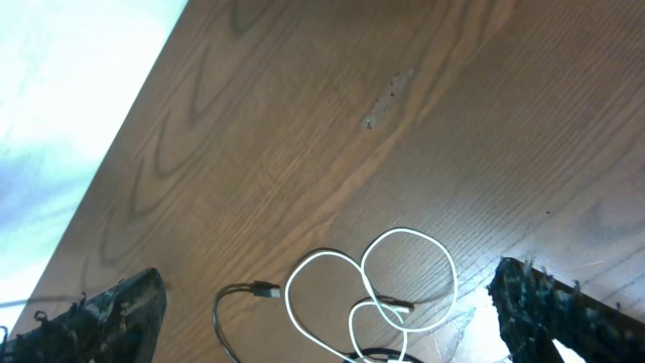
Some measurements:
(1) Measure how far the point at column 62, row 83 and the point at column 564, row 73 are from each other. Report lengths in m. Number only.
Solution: 0.559
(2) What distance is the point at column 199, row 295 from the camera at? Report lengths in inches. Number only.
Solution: 19.3
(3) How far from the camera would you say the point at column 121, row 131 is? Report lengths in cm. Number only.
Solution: 51.5
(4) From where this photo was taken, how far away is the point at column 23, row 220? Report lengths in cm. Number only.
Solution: 50.1
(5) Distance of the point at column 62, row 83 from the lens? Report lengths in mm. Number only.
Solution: 398
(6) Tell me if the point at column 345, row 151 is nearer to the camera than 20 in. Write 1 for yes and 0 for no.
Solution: 1
